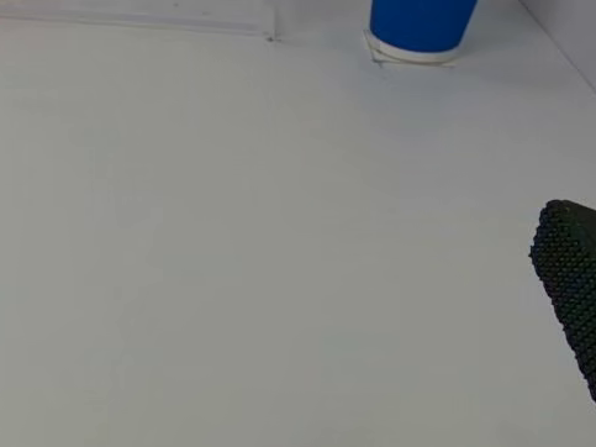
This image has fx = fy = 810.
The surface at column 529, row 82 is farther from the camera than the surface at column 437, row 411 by 23.7 cm.
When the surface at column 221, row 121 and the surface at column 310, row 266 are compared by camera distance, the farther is the surface at column 221, row 121.
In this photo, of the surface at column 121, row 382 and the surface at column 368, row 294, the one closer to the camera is the surface at column 121, row 382.
